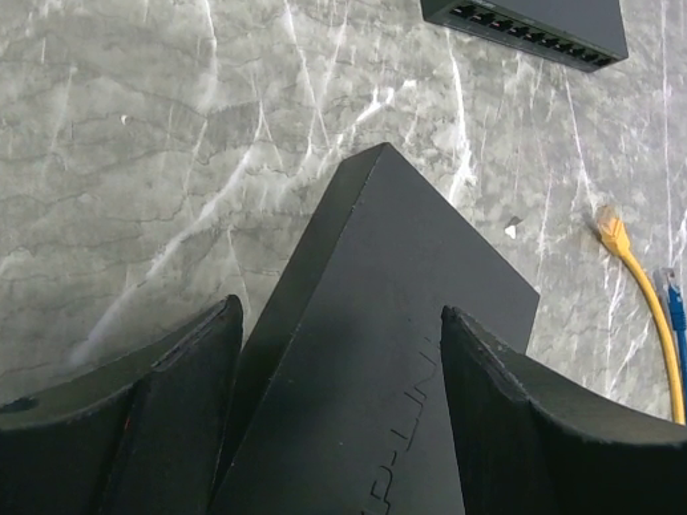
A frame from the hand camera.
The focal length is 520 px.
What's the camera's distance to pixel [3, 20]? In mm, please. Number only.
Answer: 132
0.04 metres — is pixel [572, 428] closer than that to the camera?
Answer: no
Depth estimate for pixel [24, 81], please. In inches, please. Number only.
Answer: 5.2
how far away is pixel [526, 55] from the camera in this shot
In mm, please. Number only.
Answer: 284
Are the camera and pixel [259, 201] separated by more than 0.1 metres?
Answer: yes
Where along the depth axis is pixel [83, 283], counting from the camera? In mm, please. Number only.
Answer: 135
